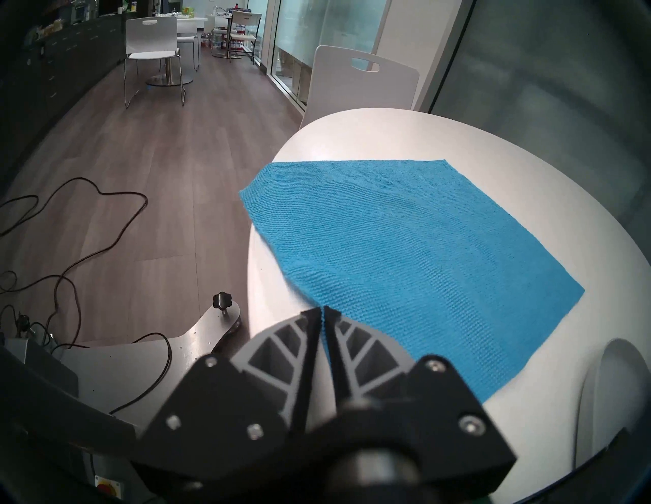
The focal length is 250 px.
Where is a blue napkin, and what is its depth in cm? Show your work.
Position in the image: (401, 245)
Edges: (297, 162), (529, 357)
Span in pixels = sqrt((529 - 297)**2 + (357 - 162)**2) = 303 px
Physical span ~ 24.2 cm
Depth = focal length * physical span / span in pixels = 250 * 24.2 / 303 = 20.0 cm
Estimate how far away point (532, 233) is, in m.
0.255
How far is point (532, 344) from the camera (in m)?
0.143
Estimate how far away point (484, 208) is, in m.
0.260
